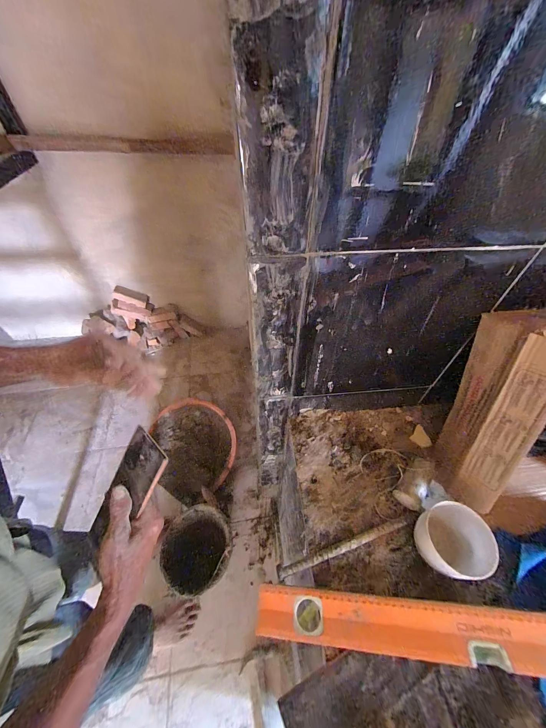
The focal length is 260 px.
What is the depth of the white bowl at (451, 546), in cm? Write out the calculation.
Opposite edges: (414, 541), (497, 541)
Physical size ≈ 12.9 cm
Size in the image = 497 - 414 = 83 px
Depth = focal length * physical size / size in the image = 260 * 12.9 / 83 = 40.4 cm
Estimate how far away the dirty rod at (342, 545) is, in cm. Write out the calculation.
Opposite edges: (278, 575), (409, 518)
Physical size ≈ 23.4 cm
Size in the image = sqrt((409 - 278)^2 + (575 - 518)^2) = 143 px
Depth = focal length * physical size / size in the image = 260 * 23.4 / 143 = 42.5 cm
